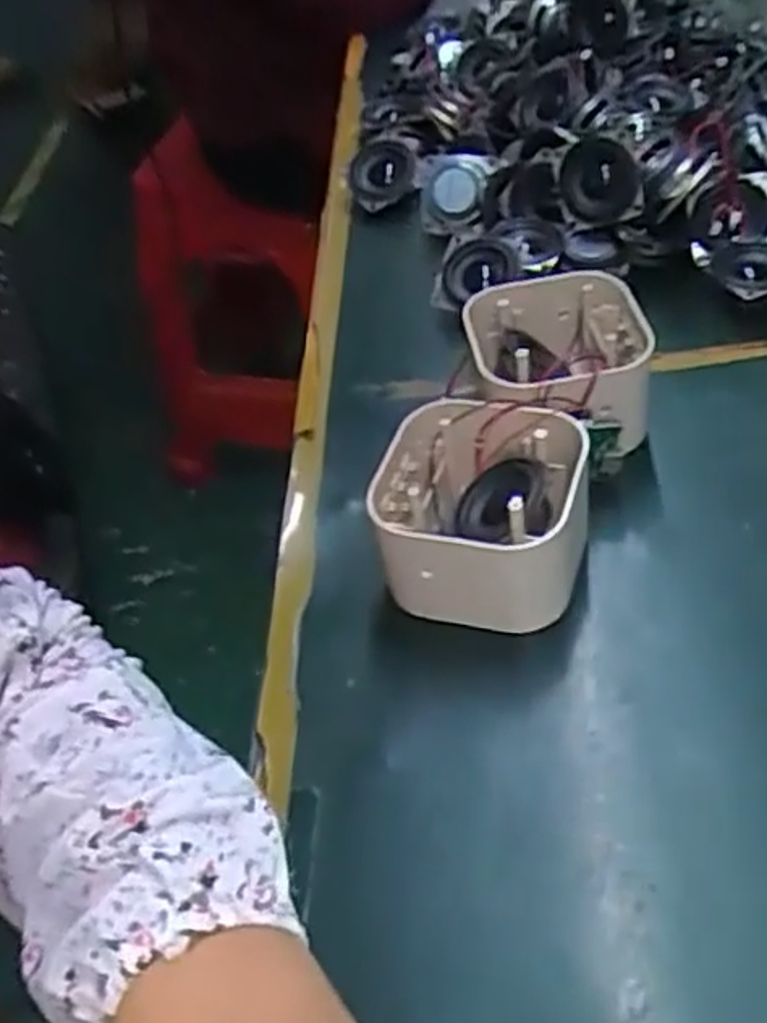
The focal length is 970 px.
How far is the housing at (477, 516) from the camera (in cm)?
45.0
